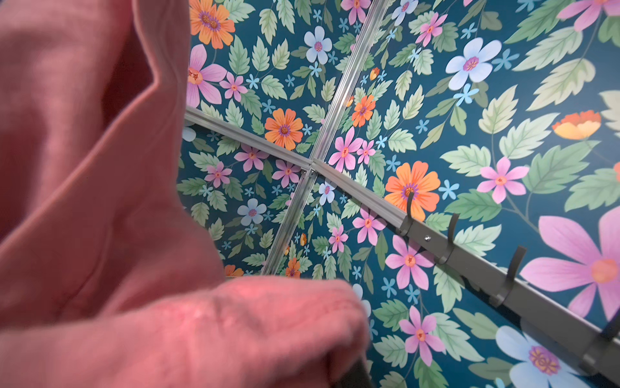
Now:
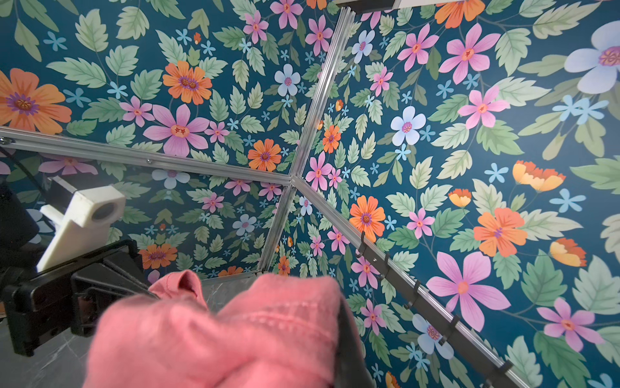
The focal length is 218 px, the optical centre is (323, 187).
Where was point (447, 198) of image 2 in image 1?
[550, 133]
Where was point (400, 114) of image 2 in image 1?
[460, 53]
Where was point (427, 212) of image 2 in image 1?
[514, 162]
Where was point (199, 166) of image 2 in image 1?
[209, 120]
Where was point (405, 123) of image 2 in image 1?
[468, 59]
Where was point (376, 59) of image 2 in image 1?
[424, 10]
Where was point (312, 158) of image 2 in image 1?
[338, 138]
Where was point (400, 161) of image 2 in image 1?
[462, 106]
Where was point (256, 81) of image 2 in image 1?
[284, 38]
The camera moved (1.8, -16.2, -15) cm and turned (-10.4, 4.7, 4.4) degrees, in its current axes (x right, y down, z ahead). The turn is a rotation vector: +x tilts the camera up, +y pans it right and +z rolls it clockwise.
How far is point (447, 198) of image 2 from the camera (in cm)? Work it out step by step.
Match in image 1: (550, 133)
Lens distortion: small
With the camera's turn undone = (550, 133) rotated by (10.4, -4.7, -4.4) degrees = (523, 78)
Shift in y = 78 - 198 = -120 px
Pixels from centre = 78 - 187 = -109 px
Depth = (focal length * move down - pixels from centre * move ahead) / shift = (218 * (-16.2) - (-109) * (-15)) / (-120) = (-3531.6 - 1635) / (-120) = -5166.6 / (-120) = 43.1 cm
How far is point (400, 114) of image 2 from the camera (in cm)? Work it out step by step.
Match in image 1: (460, 53)
Lens distortion: small, but non-square pixels can throw off triangulation
Depth by eye ~ 52.7 cm
